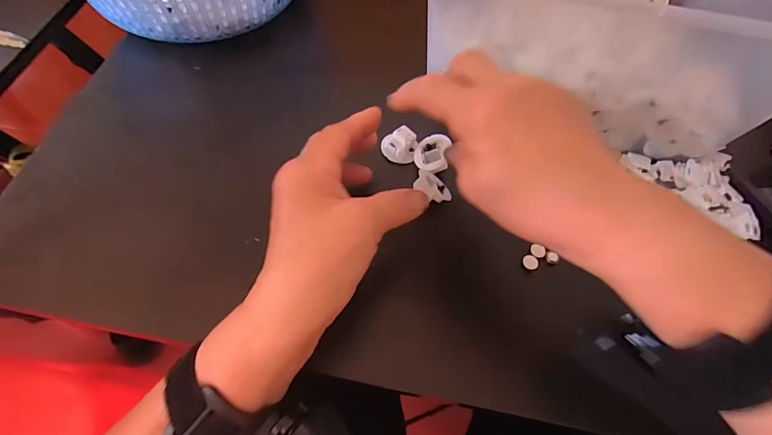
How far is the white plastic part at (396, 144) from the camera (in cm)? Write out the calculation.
Endpoints: (402, 125), (402, 164)
Real size ≈ 3.3 cm
Size in the image = 164 − 125 = 39 px
Focal length ≈ 420 px
Distance from the camera = focal length × real size / size in the image = 420 × 3.3 / 39 = 35.5 cm
